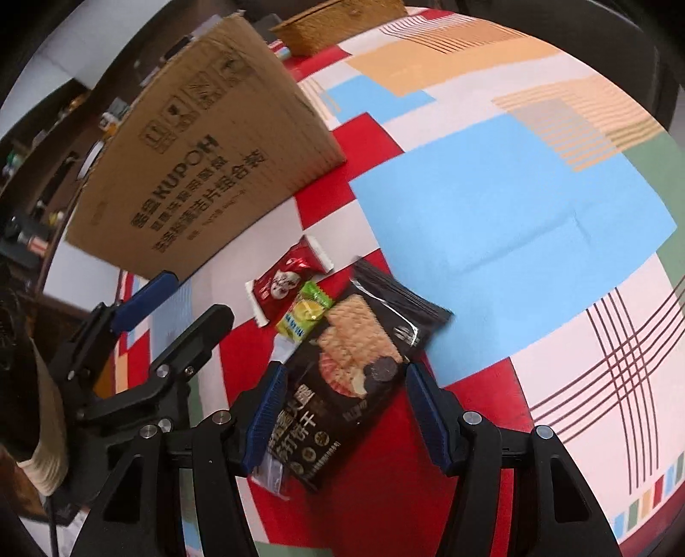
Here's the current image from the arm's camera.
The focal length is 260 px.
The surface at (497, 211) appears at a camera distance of 0.134 m.
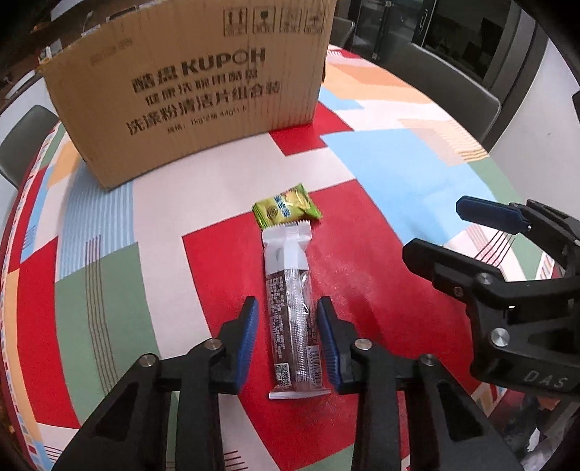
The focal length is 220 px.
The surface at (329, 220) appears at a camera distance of 0.163 m.
